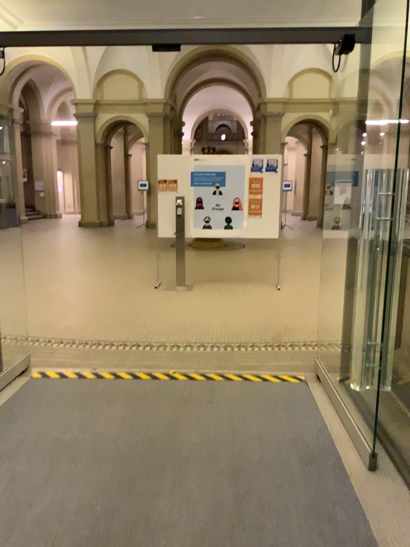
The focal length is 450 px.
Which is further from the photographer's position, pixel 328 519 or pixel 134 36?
pixel 134 36

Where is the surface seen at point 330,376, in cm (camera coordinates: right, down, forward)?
(99, 85, 353)

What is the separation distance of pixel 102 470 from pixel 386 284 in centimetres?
173

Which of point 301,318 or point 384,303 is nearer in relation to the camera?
point 384,303

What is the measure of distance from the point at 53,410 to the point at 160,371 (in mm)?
927

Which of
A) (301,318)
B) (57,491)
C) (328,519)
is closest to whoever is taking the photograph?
(328,519)

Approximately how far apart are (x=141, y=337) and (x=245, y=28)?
9.40ft

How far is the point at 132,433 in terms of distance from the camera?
2707 millimetres

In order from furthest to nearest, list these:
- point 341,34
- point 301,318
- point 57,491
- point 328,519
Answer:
point 301,318 > point 341,34 > point 57,491 > point 328,519

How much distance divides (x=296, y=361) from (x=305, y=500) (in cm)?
181

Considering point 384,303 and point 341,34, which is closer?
point 384,303

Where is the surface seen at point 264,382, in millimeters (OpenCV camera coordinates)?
(463, 877, 3453)

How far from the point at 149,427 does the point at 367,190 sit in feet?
6.11

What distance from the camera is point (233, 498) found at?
2.13m

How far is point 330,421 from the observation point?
2846mm

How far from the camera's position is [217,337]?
14.7 ft

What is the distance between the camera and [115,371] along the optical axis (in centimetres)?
364

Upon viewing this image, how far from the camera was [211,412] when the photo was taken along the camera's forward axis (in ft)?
9.79

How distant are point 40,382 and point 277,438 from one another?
1834 millimetres

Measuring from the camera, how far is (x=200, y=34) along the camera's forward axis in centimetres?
305

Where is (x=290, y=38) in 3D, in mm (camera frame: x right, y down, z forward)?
(580, -1540, 3045)

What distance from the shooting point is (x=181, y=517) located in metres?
2.01

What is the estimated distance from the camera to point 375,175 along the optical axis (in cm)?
214
